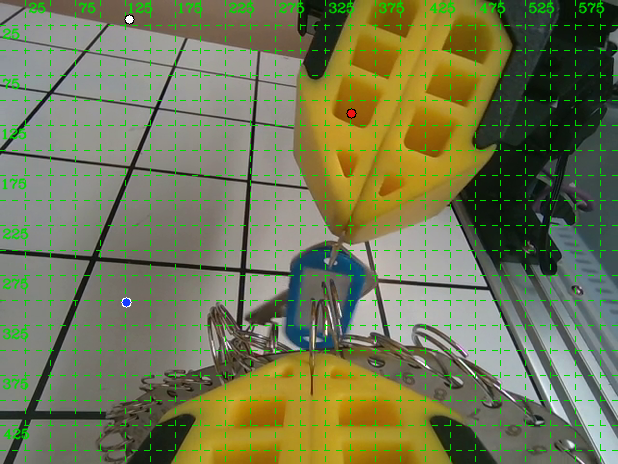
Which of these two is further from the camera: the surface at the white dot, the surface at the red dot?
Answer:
The surface at the white dot
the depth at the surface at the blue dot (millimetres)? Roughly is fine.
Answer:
About 239 mm
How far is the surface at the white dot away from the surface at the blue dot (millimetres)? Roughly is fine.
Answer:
About 486 mm
